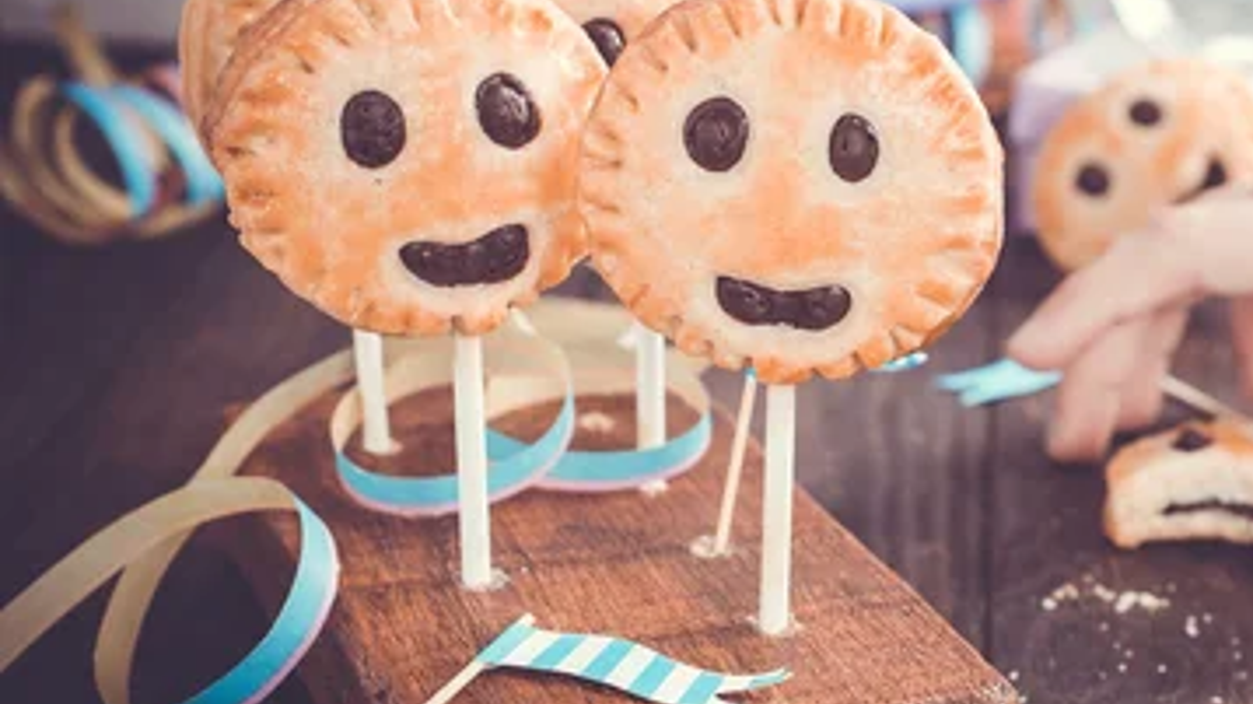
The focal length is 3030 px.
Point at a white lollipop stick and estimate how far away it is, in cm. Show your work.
Location: (778, 513)
Endpoints: (775, 632), (782, 387)
Size in pixels = sqrt((782 - 775)^2 + (632 - 387)^2) = 245 px
Real size: about 4.3 cm
Distance = focal length * real size / size in pixels = 3030 * 4.3 / 245 = 53.2 cm
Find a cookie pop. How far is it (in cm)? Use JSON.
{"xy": [792, 197], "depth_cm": 50.2}
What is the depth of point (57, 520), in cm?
61.7
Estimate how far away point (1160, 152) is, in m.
0.79
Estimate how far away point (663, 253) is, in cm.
50.6
